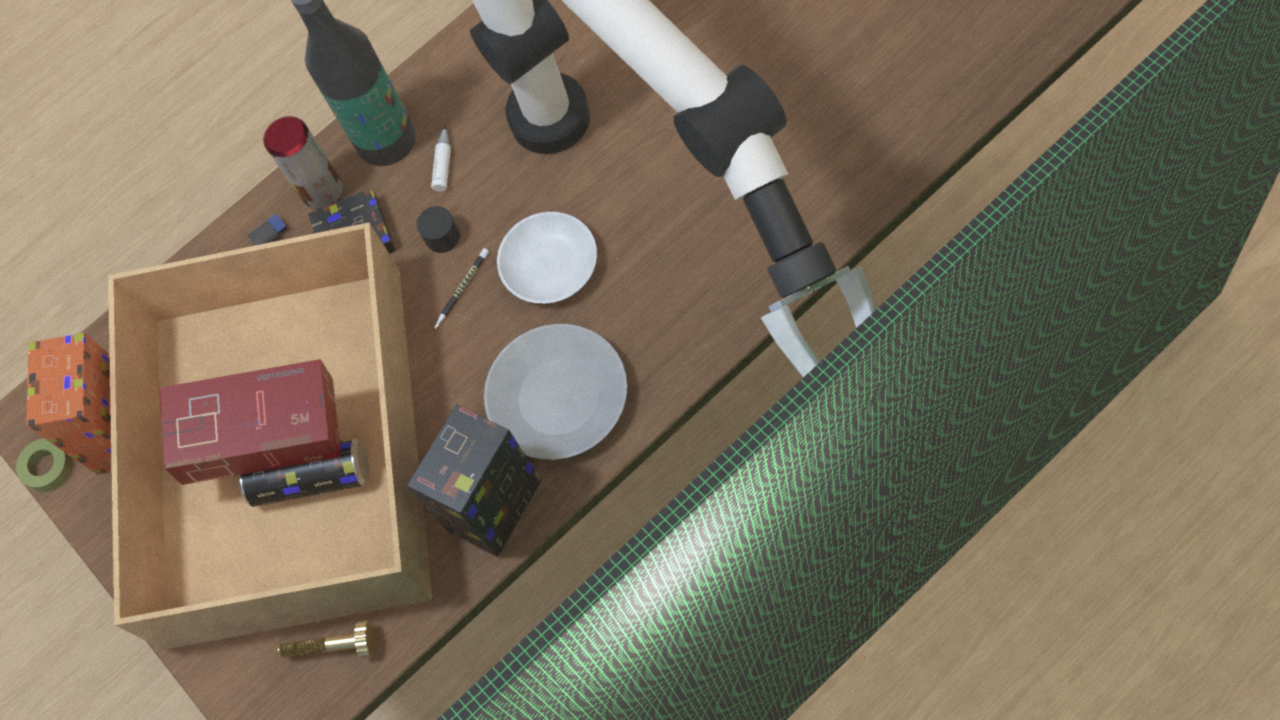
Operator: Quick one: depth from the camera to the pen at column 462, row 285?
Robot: 182 cm
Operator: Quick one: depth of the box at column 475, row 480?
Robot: 155 cm
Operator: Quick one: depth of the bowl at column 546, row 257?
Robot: 182 cm
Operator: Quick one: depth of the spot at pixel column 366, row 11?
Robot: 295 cm
